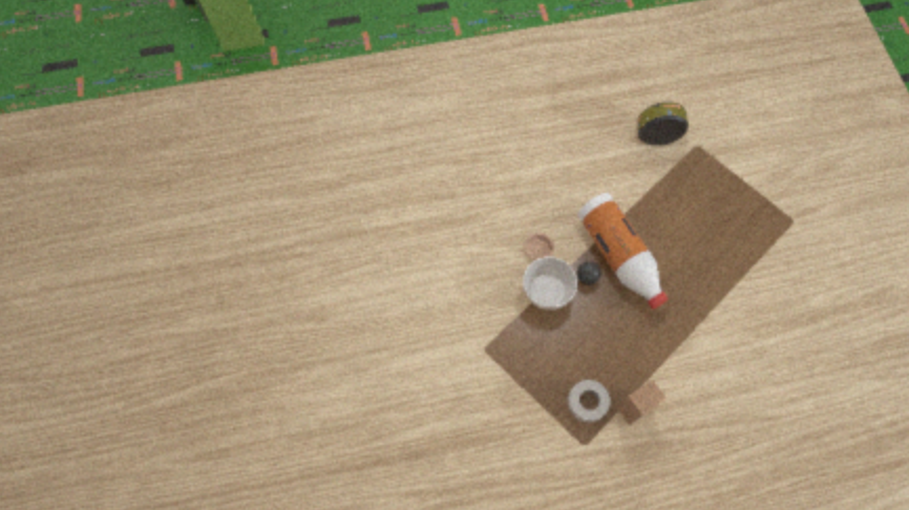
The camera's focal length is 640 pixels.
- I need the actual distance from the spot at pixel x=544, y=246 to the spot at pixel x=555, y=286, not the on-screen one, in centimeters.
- Approx. 7.6 centimeters.
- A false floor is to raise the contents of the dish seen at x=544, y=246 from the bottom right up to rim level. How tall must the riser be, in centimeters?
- Approx. 0.8 centimeters.
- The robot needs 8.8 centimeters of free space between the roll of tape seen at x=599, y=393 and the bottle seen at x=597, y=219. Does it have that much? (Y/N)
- Y.
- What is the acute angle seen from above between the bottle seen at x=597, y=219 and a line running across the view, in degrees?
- Approx. 62 degrees.
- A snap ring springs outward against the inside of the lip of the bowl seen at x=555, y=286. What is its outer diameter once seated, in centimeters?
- Approx. 8.2 centimeters.
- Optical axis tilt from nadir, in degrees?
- Approx. 25 degrees.
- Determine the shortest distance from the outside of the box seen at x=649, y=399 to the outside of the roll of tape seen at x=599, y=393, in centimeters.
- Approx. 1.3 centimeters.
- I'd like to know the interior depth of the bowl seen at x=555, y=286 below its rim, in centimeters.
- Approx. 3.8 centimeters.
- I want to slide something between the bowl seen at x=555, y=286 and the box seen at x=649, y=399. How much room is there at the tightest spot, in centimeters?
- Approx. 17.2 centimeters.
